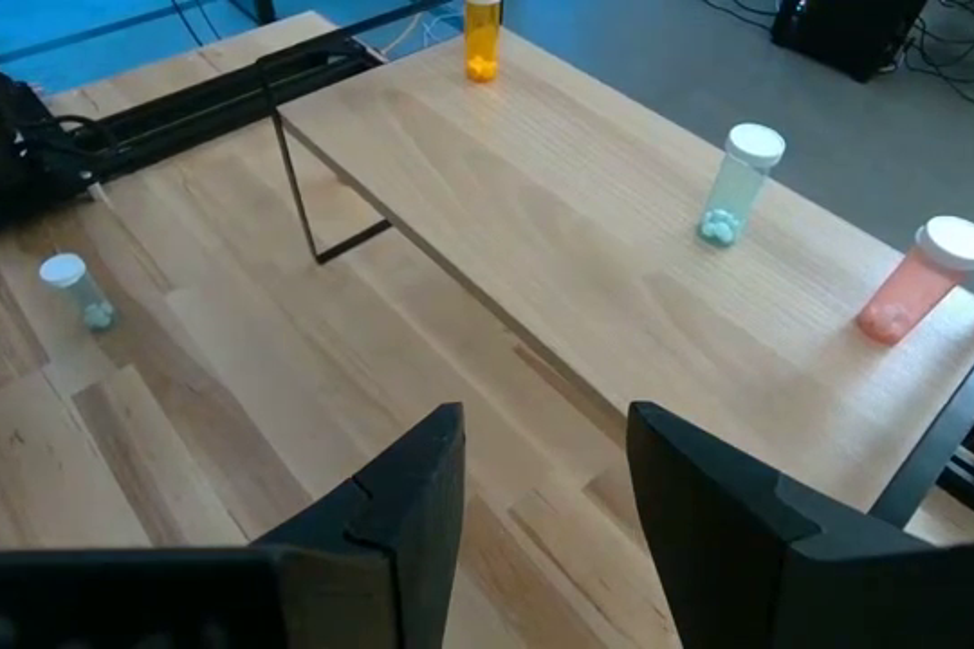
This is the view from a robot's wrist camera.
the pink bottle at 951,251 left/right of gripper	right
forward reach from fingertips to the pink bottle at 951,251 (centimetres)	14
